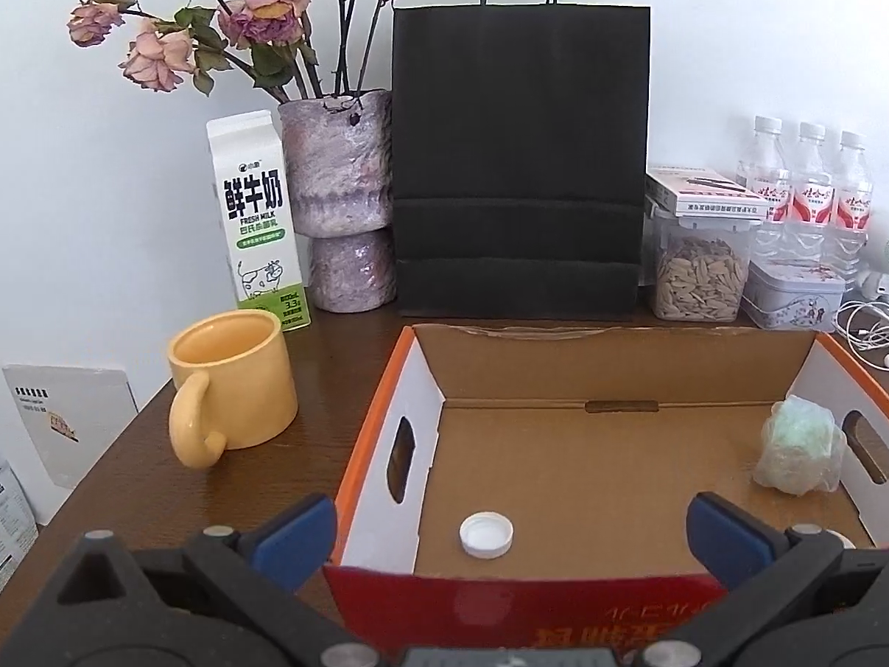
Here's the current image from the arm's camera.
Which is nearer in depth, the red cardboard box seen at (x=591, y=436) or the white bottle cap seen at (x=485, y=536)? the white bottle cap
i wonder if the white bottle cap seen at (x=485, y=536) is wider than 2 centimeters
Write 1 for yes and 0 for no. 1
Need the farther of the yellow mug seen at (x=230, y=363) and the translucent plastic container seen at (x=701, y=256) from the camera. the translucent plastic container
